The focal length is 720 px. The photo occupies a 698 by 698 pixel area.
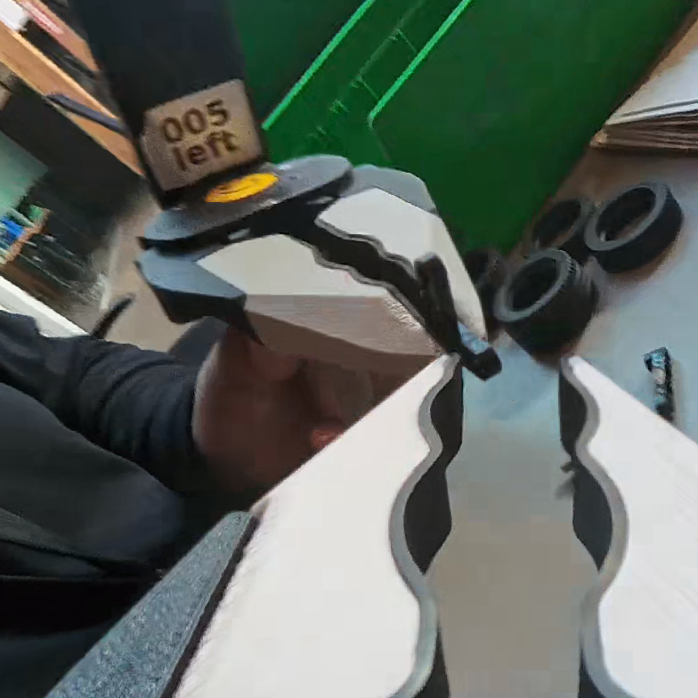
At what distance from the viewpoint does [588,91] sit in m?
0.391

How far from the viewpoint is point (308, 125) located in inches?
21.23

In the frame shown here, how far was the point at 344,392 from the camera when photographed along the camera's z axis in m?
0.219

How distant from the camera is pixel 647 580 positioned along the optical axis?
75mm

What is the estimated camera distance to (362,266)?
0.217 meters

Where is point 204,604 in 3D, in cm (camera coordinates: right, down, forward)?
(-1.5, 2.9, 8.3)

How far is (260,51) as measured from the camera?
2.281ft

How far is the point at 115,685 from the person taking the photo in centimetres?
7.5

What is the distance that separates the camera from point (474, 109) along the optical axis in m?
0.361

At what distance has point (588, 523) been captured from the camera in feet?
0.341
